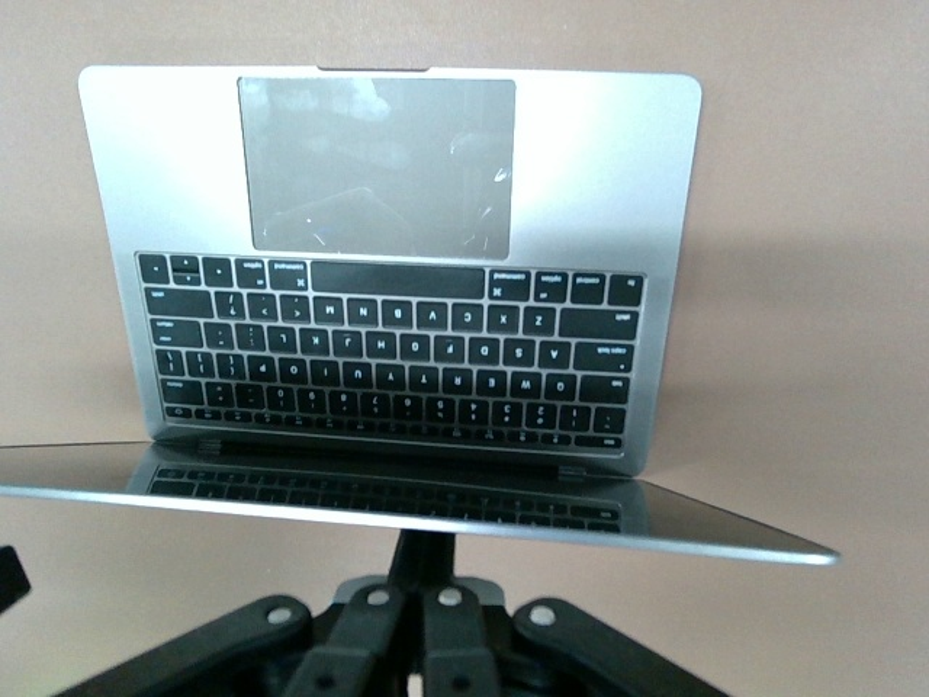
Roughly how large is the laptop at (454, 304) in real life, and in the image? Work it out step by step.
True span ~ 30.1 cm
Edge pixels: (121, 296), (670, 310)
Span in pixels = sqrt((670 - 121)**2 + (310 - 296)**2) = 549 px
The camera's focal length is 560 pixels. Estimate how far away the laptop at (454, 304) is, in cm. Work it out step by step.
Distance from the camera = focal length * true span / span in pixels = 560 * 30.1 / 549 = 30.7 cm
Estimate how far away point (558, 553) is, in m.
0.353
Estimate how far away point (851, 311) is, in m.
0.287
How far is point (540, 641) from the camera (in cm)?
10.2
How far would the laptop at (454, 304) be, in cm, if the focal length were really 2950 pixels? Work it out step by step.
Distance from the camera = focal length * true span / span in pixels = 2950 * 30.1 / 549 = 161.7 cm
